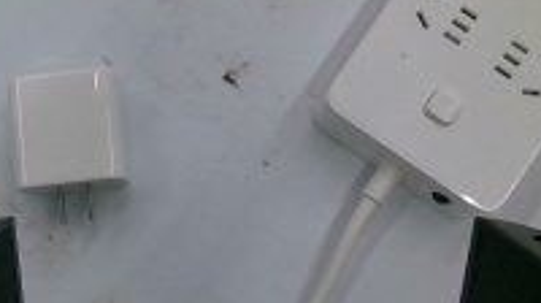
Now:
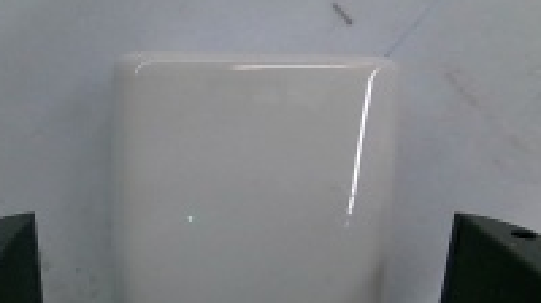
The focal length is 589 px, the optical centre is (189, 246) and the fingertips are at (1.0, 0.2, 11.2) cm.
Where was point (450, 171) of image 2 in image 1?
[163, 117]
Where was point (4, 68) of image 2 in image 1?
out of view
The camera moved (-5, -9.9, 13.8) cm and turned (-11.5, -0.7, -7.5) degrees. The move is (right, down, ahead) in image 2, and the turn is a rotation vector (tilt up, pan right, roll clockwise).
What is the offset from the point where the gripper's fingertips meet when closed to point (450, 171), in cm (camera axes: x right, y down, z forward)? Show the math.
Same point in image 1: (163, 117)
Lens distortion: small
Without the rotation = (163, 117) rotated by (11.5, 0.7, 7.5) degrees = (195, -16)
Disparity in x = 195 - 450 = -255 px
Pixels from centre = 195 - 189 = 6 px
Depth = (focal length * move right - pixels from centre * move ahead) / disparity = (589 * (-5) - 6 * 13.8) / (-255) = (-2945 - 82.8) / (-255) = -3027.8 / (-255) = 11.9 cm
Right of the camera = (x - centre x) * depth / focal length = (450 - 189) * 11.9 / 589 = 5.3 cm
Down from the camera = (y - centre y) * depth / focal length = (171 - 246) * 11.9 / 589 = -1.5 cm
From the fingertips = (right, down, depth) - fingertips = (5.3, -1.5, 11.9) - (1.0, 0.2, 11.2) = (4.3, -1.7, 0.7) cm
Would the fingertips close on that exact spot? maybe
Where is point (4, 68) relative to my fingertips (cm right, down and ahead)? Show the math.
Same point in image 1: out of view, so can't triangulate
Estimated depth ≈ 12.0 cm
Right of the camera = (x - centre x) * depth / focal length = (4 - 189) * 12.0 / 589 = -3.8 cm
Down from the camera = (y - centre y) * depth / focal length = (68 - 246) * 12.0 / 589 = -3.6 cm
From the fingertips = (right, down, depth) - fingertips = (-3.8, -3.6, 12.0) - (1.0, 0.2, 11.2) = (-4.8, -3.8, 0.8) cm
Would the fingertips close on that exact spot? no
